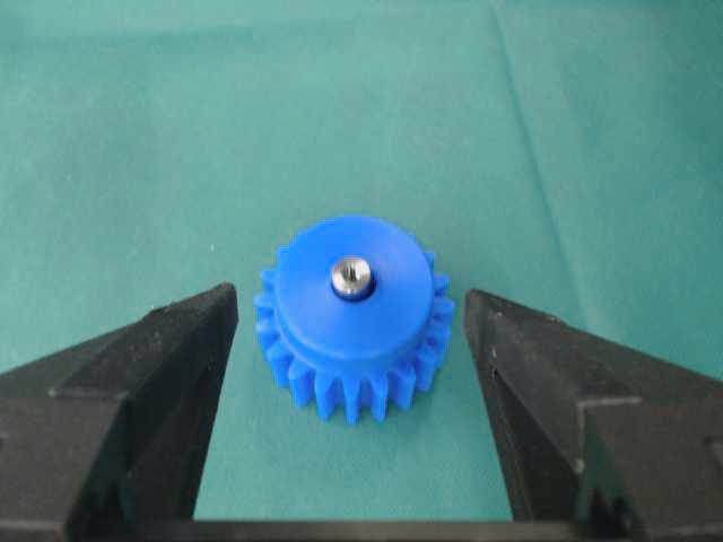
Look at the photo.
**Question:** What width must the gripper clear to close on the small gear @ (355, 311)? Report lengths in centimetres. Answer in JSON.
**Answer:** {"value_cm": 6.4}

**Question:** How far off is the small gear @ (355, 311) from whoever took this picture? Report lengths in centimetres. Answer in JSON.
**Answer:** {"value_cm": 21.9}

